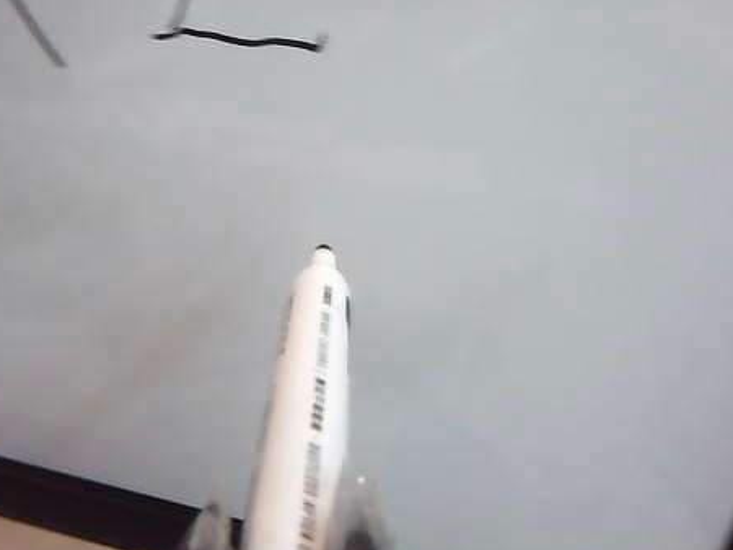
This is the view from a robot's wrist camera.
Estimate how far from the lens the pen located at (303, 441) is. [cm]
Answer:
I'd estimate 11.1 cm.
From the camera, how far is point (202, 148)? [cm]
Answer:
Approximately 32.5 cm.
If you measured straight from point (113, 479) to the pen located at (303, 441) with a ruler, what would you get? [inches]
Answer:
~14.0 in
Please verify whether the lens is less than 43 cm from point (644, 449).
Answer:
Yes.
